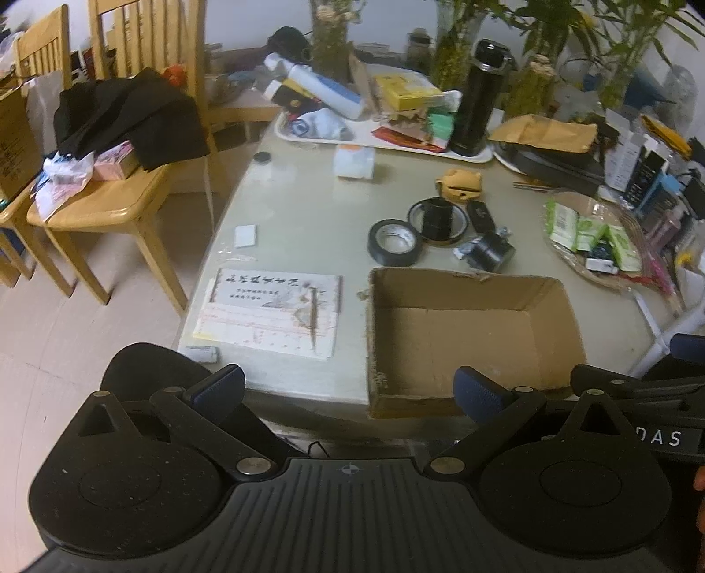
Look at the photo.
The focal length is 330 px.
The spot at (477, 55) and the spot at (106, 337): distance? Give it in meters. 1.140 meters
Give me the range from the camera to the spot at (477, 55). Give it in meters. 0.413 meters
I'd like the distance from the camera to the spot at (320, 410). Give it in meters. 0.336 meters
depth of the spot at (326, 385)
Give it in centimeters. 33.2 centimeters
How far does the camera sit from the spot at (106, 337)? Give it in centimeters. 77.5 centimeters
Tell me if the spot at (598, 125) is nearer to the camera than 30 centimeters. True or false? False
